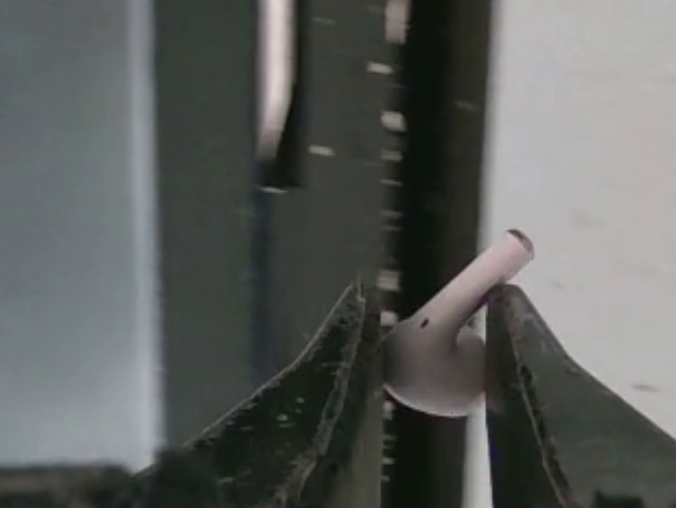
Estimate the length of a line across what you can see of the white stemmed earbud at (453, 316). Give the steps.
Real size ≈ 2.4 cm
Endpoints: (418, 410), (475, 258)
Size in the image = √((475 − 418)² + (410 − 258)²) = 162 px
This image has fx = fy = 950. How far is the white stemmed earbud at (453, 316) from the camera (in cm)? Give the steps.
Distance from the camera = focal length × real size ÷ size in the image = 950 × 2.4 ÷ 162 = 14.1 cm
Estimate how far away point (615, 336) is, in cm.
27.4
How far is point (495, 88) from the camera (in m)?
0.284
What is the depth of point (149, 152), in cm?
37.5
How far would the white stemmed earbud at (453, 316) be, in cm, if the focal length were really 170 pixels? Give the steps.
Distance from the camera = focal length × real size ÷ size in the image = 170 × 2.4 ÷ 162 = 2.5 cm
